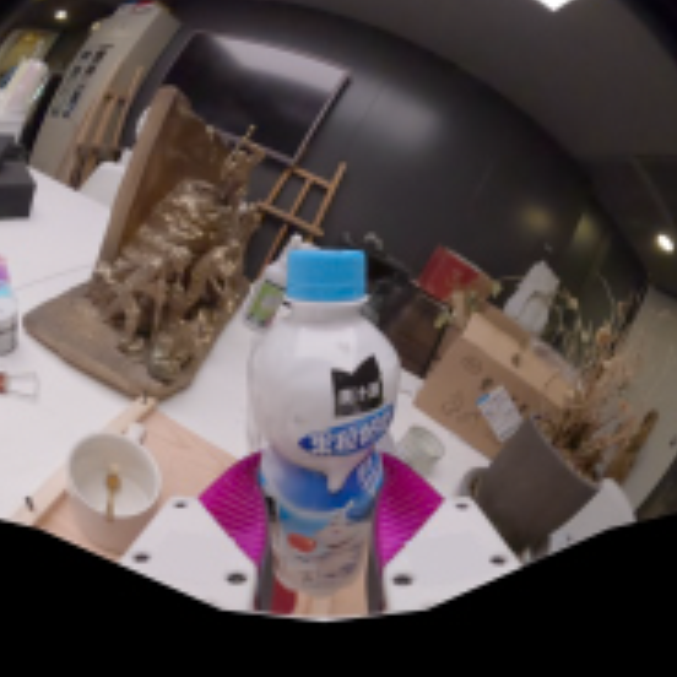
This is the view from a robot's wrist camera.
| real distance the small white cup at x=112, y=476 to the spot at x=259, y=325 | 49.8 centimetres. |
| depth to the small white cup at x=112, y=476 | 23.0 centimetres. |
| far object the wooden model structure at x=178, y=233 vs the white plastic bottle at x=325, y=436 | The wooden model structure. |
| distance from the white plastic bottle at x=325, y=436 to the wooden model structure at x=178, y=233 | 48.6 centimetres. |
| lens-to-spot at x=321, y=237 distance | 225.2 centimetres. |
| the spot at x=104, y=524/the spot at x=115, y=310 farther from lens | The spot at x=115, y=310. |
| measured distance the spot at x=60, y=325 to the spot at x=104, y=524 | 31.5 centimetres. |
| distance camera to the spot at x=263, y=182 | 211.9 centimetres. |
